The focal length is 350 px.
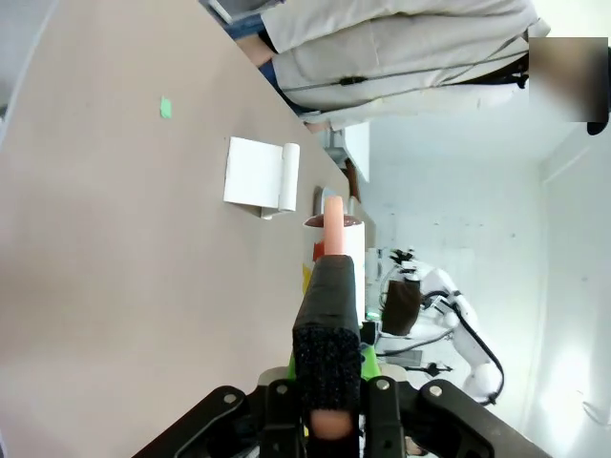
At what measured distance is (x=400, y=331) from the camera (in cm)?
95.8

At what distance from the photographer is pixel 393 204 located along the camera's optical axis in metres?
3.879

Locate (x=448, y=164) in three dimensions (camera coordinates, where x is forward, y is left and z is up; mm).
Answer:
(3659, -1620, 791)

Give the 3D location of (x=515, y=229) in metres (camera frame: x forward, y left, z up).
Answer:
(3.274, -2.261, 0.051)

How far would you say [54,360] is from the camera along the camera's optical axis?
0.762ft

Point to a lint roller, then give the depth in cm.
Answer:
[326, 325], 9.7 cm

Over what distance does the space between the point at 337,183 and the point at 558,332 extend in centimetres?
295.3

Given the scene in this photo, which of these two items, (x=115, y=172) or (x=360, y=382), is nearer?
(x=360, y=382)

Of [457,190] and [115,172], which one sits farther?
[457,190]

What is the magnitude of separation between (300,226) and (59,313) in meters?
0.624

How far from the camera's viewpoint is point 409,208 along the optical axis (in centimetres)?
380.4

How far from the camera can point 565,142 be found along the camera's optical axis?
2.551 meters

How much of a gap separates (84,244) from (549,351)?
382.3 cm

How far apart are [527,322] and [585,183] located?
162.0 centimetres

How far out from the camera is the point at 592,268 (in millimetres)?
2118

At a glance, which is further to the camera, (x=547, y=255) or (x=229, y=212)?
(x=547, y=255)

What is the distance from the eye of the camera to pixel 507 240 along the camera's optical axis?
10.827ft

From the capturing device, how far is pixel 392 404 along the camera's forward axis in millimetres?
89
